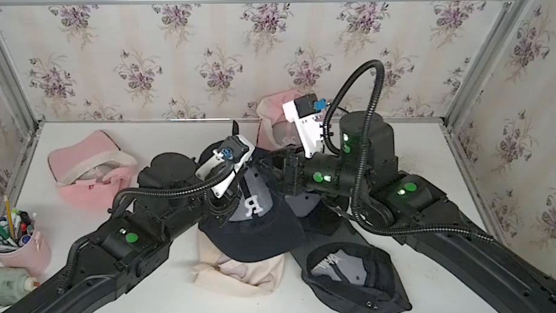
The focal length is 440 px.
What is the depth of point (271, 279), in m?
0.91
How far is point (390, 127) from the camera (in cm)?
57.1
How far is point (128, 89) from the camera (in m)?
1.20
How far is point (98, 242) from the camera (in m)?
0.54
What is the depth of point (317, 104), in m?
0.66
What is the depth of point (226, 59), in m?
1.15
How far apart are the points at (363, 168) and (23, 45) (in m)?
0.91
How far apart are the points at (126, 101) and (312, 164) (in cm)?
71.8
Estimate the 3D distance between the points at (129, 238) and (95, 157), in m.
0.64
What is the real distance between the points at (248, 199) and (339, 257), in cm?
27.0
